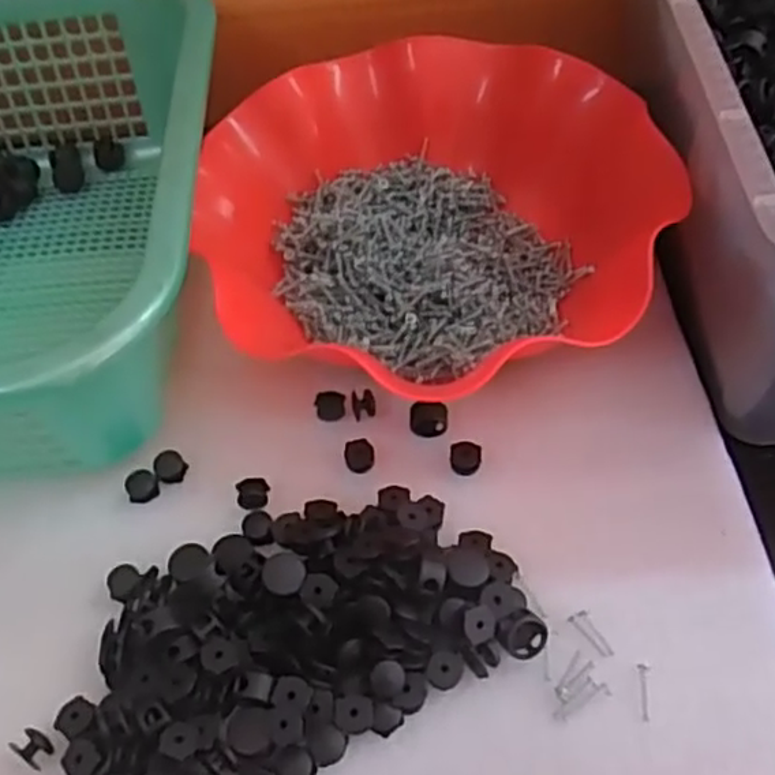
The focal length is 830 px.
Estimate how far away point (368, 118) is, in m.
0.38
